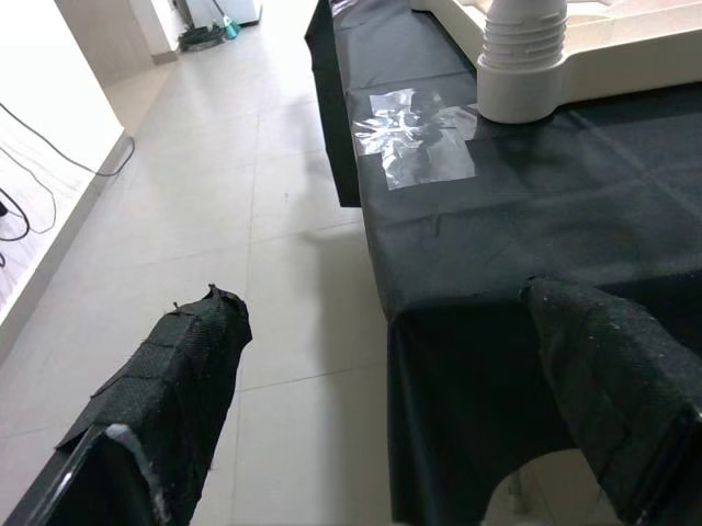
<question>What distance is the spot at pixel 615,402 from the camera at? No need to be exact.</question>
<answer>7 centimetres.</answer>
<question>Tell me how far into the scene the spot at pixel 382,179 sits, measured from the camera. No need to be exact.</question>
<answer>28 centimetres.</answer>
<question>what is distance of the spot at pixel 487,206 to the camera
No need to be exact.</question>
<answer>24 centimetres.</answer>
<question>How far is the spot at pixel 562,319 from me, looking through this camera? No need to be exact.</question>
<answer>9 centimetres.</answer>
<question>Is the spot at pixel 456,38 nearer the camera than the spot at pixel 684,145 is? Answer yes or no.</question>
<answer>No.</answer>
